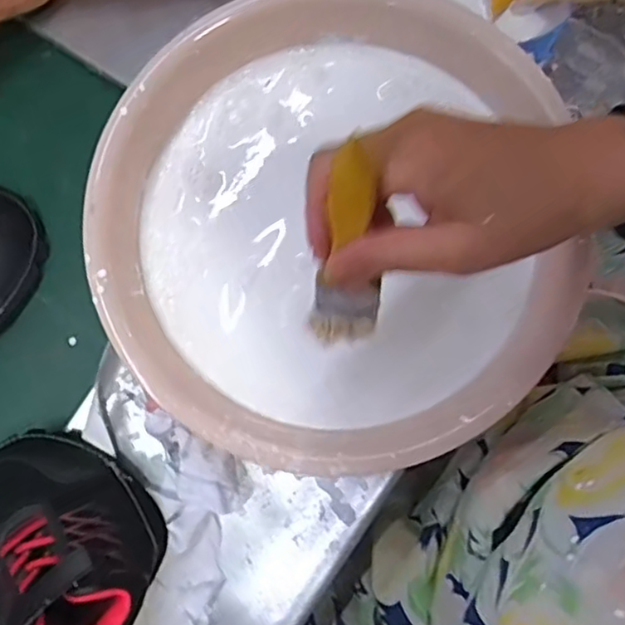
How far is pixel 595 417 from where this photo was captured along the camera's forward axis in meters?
0.416

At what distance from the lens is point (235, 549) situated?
0.507m

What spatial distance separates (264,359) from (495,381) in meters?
0.154

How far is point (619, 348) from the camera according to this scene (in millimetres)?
505

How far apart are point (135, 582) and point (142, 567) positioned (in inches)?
0.44

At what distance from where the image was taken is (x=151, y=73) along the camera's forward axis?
0.416m

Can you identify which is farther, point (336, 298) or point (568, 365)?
point (568, 365)

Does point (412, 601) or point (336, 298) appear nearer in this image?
point (336, 298)

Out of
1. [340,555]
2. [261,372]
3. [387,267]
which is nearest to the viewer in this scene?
[387,267]

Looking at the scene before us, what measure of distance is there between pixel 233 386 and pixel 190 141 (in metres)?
0.175

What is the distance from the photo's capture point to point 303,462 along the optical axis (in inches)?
15.21

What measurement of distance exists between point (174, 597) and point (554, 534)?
12.57 inches

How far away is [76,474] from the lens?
0.484 metres

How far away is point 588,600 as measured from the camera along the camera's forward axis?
0.252 m

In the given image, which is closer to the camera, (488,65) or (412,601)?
(488,65)

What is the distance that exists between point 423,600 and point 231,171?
33.3 centimetres

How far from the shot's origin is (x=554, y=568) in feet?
0.898

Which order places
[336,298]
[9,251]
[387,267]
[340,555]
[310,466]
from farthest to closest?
[9,251] > [340,555] > [310,466] > [336,298] > [387,267]

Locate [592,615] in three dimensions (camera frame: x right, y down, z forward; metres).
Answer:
(0.104, 0.112, 0.246)

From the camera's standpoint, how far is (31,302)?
0.571 metres

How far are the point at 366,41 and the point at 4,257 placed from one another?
1.150 ft

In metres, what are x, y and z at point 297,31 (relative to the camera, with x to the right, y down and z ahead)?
(-0.011, -0.198, 0.447)

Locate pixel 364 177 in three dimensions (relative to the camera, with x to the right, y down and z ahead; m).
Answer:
(0.021, -0.056, 0.264)
